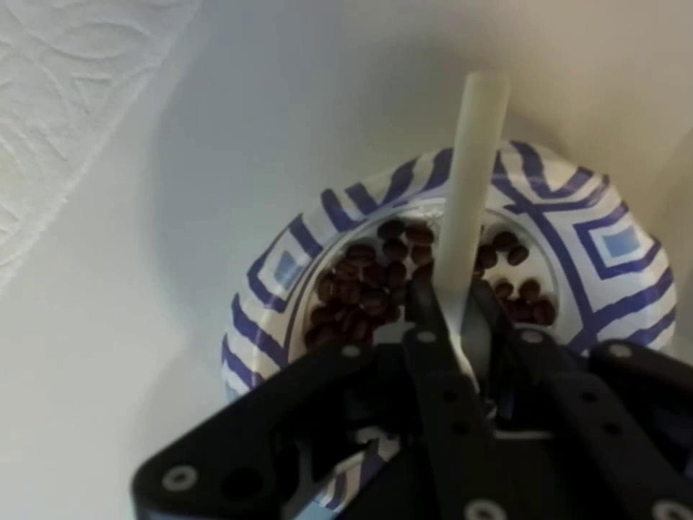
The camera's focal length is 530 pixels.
> What distance is the white spoon near (x=476, y=167) from the camera at?
1) 14.2 centimeters
2) 5.2 centimeters
3) 23.4 centimeters
4) 8.6 centimeters
1)
> What is the direct line distance between the spot at pixel (x=465, y=408) and the white spoon near (x=476, y=167)?
1) 7.1 centimeters
2) 3.9 centimeters
3) 13.2 centimeters
1)
> When you look at this photo, can you tell me which of the two, the spot at pixel (x=343, y=243) or the spot at pixel (x=465, y=408), is positioned farther away from the camera that took it?
1) the spot at pixel (x=343, y=243)
2) the spot at pixel (x=465, y=408)
1)
> Quick one: depth of the spot at pixel (x=461, y=376)?
1) 10.4 centimeters
2) 5.1 centimeters
1)
> Determine whether the spot at pixel (x=331, y=375) or the spot at pixel (x=404, y=274) is closer to the camera.
1) the spot at pixel (x=404, y=274)
2) the spot at pixel (x=331, y=375)
2)
> How much distance separates the camera from the spot at pixel (x=644, y=81)?
1) 6.4 centimeters
2) 28.7 centimeters
3) 17.4 centimeters
4) 10.6 centimeters
3)
